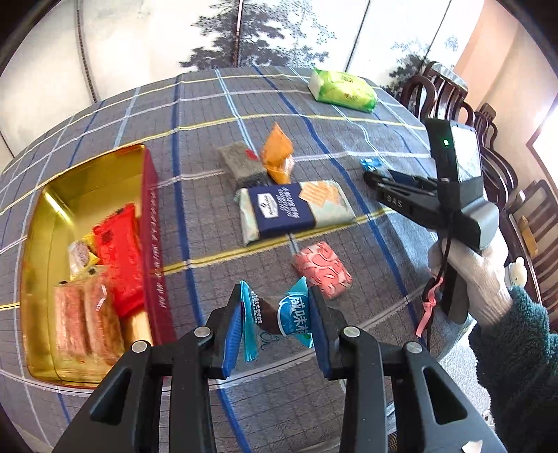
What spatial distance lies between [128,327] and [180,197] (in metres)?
0.147

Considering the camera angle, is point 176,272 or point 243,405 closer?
point 243,405

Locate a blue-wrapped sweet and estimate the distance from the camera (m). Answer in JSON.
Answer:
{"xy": [279, 313], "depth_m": 0.104}

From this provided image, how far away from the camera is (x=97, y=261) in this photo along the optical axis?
15.4 centimetres

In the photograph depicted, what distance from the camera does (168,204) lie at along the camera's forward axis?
0.215 m

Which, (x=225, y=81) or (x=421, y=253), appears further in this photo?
(x=225, y=81)

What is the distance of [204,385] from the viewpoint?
52 millimetres

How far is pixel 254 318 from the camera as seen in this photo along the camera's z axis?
0.107 meters

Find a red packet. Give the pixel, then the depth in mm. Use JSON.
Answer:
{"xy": [120, 251], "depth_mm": 165}

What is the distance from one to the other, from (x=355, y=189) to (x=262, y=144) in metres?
0.141

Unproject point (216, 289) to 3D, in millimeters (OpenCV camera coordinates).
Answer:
(-55, 47, 181)

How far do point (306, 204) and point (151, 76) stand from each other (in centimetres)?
67.8

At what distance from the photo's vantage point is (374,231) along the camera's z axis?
237mm

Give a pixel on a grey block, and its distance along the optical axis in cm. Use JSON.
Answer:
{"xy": [241, 163], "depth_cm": 22.1}

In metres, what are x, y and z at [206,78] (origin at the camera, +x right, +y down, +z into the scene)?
(-0.168, -0.374, 0.384)

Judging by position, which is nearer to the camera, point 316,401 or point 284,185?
point 316,401

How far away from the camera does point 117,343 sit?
123 millimetres

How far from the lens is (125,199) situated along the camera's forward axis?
20.8 centimetres

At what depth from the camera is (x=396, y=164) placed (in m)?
0.313

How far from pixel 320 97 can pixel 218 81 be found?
23.0 centimetres
